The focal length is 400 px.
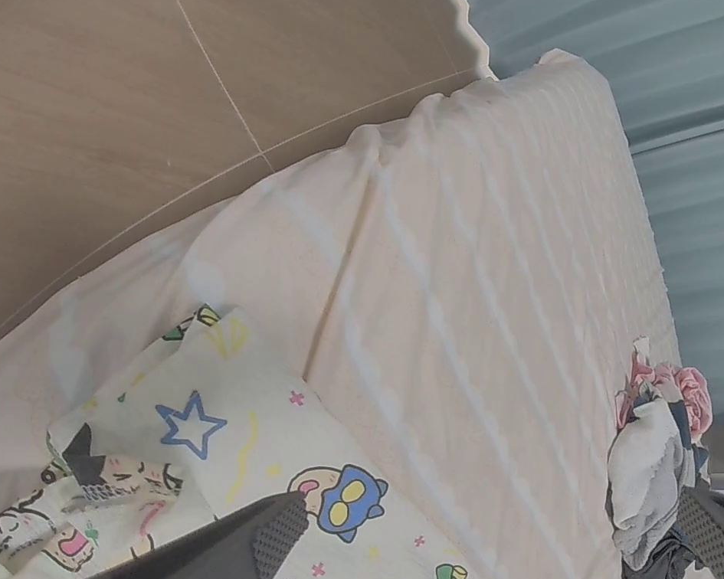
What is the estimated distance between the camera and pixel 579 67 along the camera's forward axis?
0.811 meters

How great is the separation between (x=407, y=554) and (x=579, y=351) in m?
0.367

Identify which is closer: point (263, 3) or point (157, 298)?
point (157, 298)

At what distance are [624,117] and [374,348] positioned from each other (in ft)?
4.484

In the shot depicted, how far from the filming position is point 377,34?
0.964m

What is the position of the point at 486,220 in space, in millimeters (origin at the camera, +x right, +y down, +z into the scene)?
(117, -68, 365)

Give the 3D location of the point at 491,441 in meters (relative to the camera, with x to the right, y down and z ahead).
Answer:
(0.105, 0.131, 0.312)

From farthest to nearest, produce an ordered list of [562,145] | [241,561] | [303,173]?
1. [562,145]
2. [303,173]
3. [241,561]

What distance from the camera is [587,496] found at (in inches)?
16.38

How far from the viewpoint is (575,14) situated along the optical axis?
103.4cm

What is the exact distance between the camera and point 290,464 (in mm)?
188

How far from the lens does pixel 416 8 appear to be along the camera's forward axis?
3.606 feet

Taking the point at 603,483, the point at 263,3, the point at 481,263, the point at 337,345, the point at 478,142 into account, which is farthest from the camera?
the point at 263,3

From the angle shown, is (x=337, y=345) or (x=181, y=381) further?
(x=337, y=345)

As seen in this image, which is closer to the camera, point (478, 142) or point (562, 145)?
point (478, 142)

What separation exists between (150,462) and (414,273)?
202 millimetres

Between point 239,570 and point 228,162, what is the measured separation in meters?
0.690

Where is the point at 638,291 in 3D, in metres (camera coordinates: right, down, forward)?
(0.619, 0.001, 0.754)

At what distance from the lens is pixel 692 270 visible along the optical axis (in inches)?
46.69

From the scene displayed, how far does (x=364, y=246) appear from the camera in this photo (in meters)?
0.262

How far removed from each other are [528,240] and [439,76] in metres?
0.925

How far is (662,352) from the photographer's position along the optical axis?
85.9 centimetres

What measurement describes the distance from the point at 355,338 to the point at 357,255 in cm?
5.3
